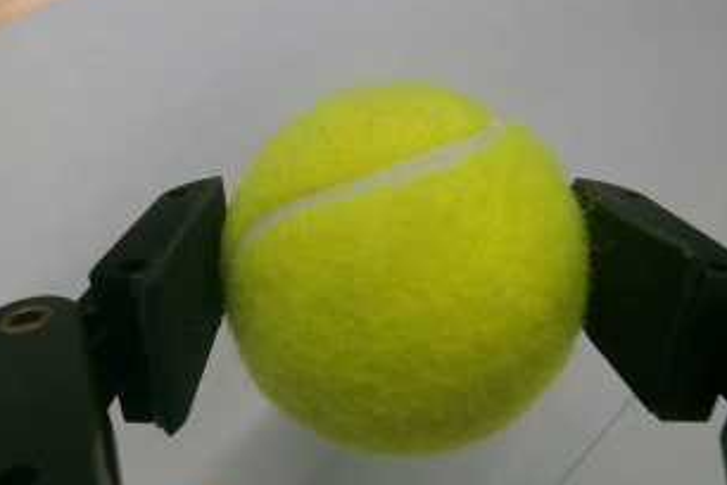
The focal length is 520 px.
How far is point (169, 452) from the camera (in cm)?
16.9
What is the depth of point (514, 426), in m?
0.18
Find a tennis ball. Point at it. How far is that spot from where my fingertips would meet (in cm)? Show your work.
Where the fingertips would meet: at (386, 237), depth ≈ 10.8 cm
Tennis ball: at (402, 262), depth ≈ 7.6 cm
Forward = object depth - fingertip depth = 7.6 - 10.8 = -3.2 cm
Right of the fingertips ≈ 0.1 cm
Down from the fingertips ≈ 0.5 cm
Straight-line distance = √(forward² + right² + down²) = √((-3.2)² + 0.1² + 0.5²) = 3.2 cm
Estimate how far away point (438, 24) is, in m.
0.24
